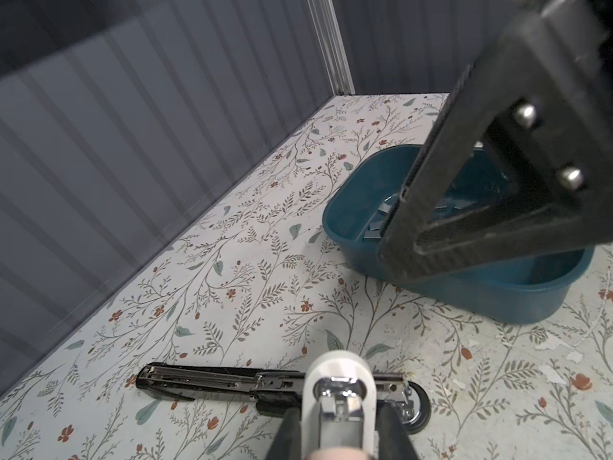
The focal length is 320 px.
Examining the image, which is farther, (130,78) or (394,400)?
(130,78)

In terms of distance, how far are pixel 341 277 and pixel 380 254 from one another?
262 millimetres

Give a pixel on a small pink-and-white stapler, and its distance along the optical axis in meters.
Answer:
(338, 388), 0.090 meters

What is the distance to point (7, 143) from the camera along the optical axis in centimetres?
44.5

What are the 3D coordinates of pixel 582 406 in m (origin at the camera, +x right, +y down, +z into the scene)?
(0.195, 0.116, 0.207)

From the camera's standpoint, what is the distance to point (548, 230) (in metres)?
0.092

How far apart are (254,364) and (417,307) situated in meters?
0.176

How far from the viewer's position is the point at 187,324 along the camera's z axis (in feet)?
1.373

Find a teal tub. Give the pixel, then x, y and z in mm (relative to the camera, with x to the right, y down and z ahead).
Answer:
(501,298), at (148, 48, 231)

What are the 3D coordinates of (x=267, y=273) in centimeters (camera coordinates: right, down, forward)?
(-4.9, 5.4, 42.9)

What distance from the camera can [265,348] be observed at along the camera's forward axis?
1.141 ft

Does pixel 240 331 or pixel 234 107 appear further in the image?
pixel 234 107

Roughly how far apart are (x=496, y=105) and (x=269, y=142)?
67.0cm

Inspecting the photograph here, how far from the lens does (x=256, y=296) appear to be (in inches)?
15.99

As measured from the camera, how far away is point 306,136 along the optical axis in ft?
2.217

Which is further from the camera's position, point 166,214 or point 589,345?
point 166,214

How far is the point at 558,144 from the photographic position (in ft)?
0.268

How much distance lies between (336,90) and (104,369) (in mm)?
720

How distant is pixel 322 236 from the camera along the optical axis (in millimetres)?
441
